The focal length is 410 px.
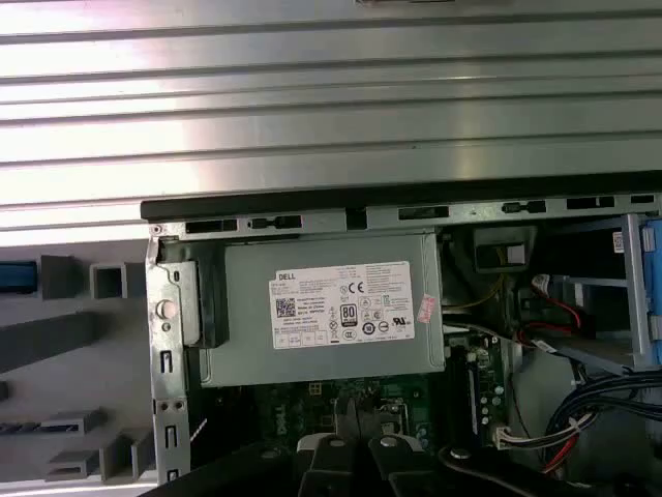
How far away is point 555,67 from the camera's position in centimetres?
39.3

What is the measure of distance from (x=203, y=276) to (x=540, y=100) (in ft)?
1.18

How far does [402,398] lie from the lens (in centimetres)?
36.2

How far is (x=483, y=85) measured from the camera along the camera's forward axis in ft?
1.28

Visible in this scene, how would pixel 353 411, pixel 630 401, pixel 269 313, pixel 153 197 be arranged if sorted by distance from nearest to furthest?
pixel 269 313
pixel 630 401
pixel 353 411
pixel 153 197

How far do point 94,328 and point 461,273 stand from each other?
340 millimetres

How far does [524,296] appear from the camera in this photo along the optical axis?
1.069 ft

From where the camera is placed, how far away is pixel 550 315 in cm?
31.7

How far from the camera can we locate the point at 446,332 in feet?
1.21

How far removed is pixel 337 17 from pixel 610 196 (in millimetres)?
296

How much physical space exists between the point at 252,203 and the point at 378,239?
70 mm

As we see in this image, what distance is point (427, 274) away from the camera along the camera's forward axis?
22.4cm

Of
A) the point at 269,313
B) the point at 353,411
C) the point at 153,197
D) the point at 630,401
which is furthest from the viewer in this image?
the point at 153,197

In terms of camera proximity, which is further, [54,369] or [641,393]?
[54,369]

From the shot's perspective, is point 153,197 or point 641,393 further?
point 153,197

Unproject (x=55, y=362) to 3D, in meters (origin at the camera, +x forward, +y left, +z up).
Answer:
(0.368, 0.251, -0.100)

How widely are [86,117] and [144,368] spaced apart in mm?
240

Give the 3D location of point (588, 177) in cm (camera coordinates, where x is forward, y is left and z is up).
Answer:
(21.8, -13.8, 4.1)

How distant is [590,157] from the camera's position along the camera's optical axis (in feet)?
1.28

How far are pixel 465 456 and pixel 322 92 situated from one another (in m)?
0.35

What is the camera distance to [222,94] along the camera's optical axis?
38.5 cm

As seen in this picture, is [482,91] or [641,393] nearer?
[641,393]

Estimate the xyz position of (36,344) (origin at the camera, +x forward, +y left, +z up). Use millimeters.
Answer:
(295, 215, -67)
